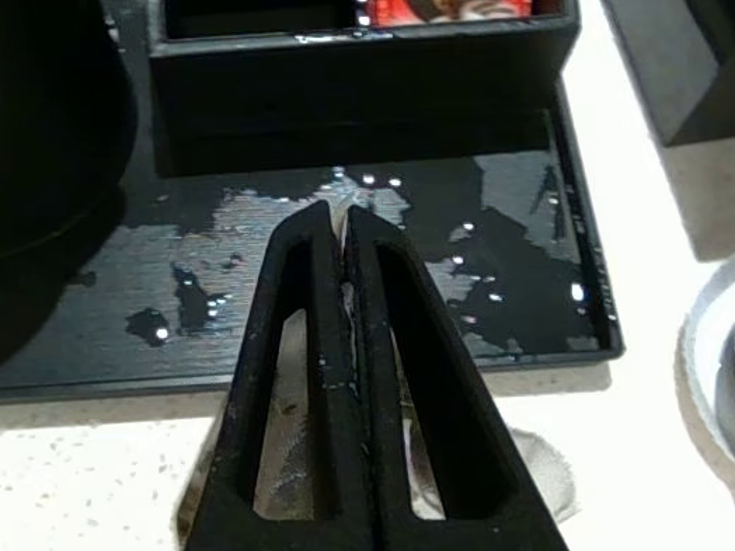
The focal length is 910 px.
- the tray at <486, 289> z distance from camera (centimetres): 36.8
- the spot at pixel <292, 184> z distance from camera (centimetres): 37.9
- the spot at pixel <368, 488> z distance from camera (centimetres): 9.2
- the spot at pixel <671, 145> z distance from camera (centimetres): 40.2
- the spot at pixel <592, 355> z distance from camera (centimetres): 35.7
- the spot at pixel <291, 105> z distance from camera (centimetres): 36.9
